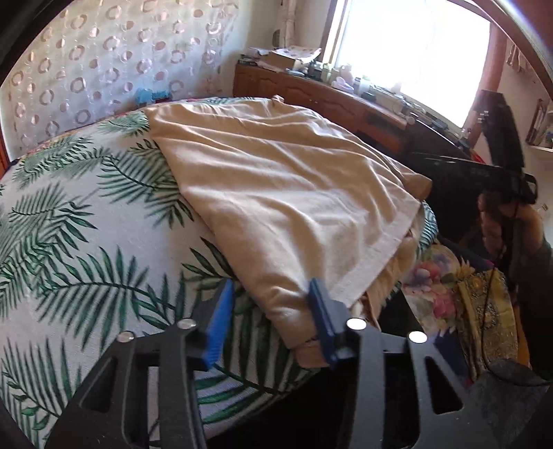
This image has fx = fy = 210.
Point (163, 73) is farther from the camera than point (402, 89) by 19.4 cm.
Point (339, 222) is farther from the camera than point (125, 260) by 3.5 cm.
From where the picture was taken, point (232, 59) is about 156.5 cm away.
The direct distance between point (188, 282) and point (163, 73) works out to 203.7 cm.
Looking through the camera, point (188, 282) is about 12.8 cm away.
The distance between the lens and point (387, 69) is 109.2 cm.
